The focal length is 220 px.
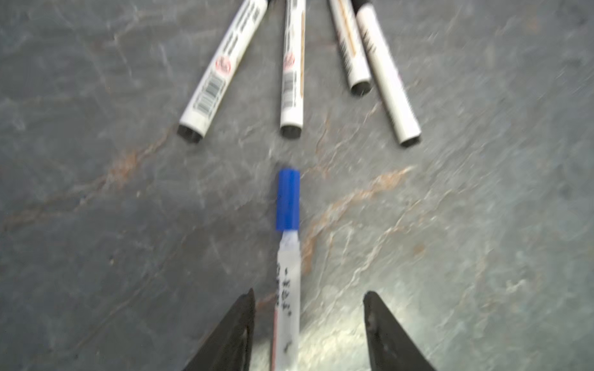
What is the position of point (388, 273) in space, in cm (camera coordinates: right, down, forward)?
(6.1, 5.5, 14.3)

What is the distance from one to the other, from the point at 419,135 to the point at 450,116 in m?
0.051

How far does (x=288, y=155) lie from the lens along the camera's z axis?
0.143 metres

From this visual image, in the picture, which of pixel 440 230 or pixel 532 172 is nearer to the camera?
pixel 440 230

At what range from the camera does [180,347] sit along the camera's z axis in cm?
11.6

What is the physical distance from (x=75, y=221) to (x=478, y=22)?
1.113 ft

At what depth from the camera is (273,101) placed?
147 millimetres

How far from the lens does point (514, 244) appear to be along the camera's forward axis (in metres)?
0.167

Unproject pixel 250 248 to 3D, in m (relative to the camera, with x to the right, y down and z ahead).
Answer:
(-0.027, 0.034, 0.130)

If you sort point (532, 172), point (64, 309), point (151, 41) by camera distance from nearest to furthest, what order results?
point (64, 309), point (151, 41), point (532, 172)

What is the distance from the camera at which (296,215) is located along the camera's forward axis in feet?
0.414

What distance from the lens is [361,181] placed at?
0.150 metres

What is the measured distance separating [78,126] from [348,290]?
0.584 feet

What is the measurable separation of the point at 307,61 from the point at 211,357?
0.536 ft

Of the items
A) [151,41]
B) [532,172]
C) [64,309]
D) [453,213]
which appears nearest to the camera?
[64,309]

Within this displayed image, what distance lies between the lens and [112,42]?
0.133 m

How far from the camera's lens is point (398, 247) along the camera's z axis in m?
0.147

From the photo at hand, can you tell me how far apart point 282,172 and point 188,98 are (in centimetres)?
7.3

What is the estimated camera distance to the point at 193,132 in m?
0.123

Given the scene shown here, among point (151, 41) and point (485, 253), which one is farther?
point (485, 253)

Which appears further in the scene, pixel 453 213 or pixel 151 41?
pixel 453 213

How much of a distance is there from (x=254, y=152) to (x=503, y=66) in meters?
0.244

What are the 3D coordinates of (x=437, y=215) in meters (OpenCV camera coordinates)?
(0.104, 0.020, 0.157)
